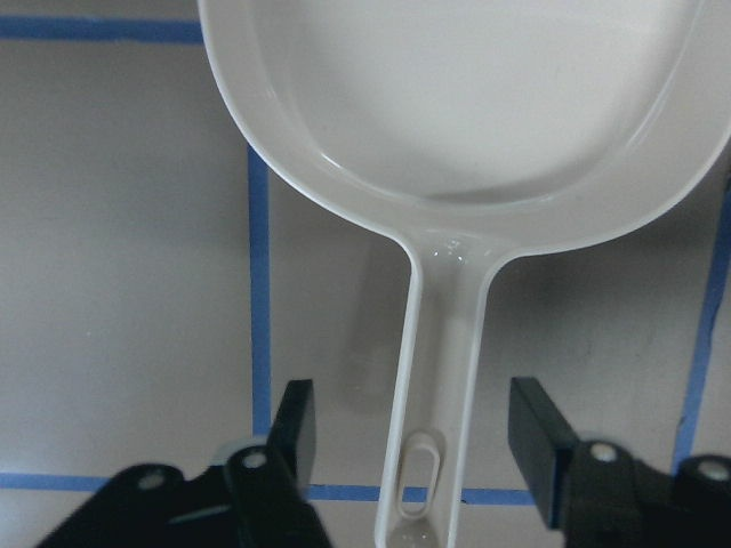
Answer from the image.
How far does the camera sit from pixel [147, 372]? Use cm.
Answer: 26.6 cm
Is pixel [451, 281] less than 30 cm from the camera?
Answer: Yes
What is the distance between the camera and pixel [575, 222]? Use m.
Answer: 0.212 m
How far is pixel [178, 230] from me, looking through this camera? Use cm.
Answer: 25.0 cm
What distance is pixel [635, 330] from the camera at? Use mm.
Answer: 266 mm
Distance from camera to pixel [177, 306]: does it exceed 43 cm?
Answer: No
